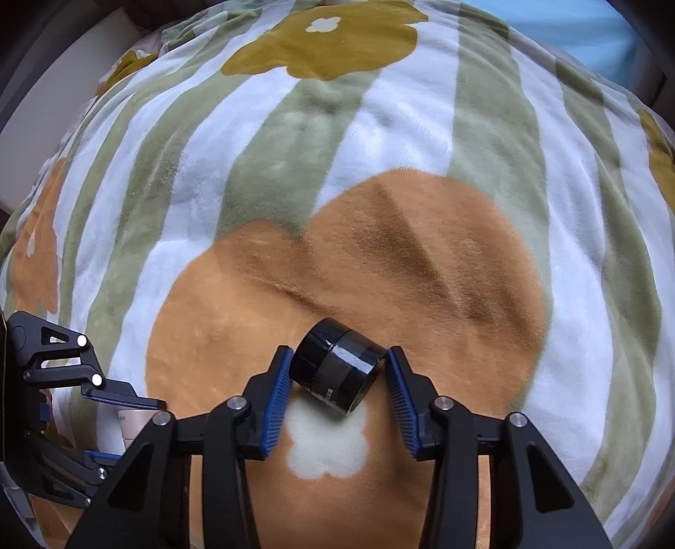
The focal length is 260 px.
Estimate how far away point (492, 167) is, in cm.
13.2
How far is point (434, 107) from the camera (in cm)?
14.9
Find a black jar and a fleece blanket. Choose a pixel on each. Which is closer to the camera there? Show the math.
Black jar: pixel (338, 370), depth ≈ 10.3 cm
Fleece blanket: pixel (380, 139), depth ≈ 14.5 cm
Comparison: 10.3 < 14.5
Closer to the camera: black jar
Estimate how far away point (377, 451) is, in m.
0.10
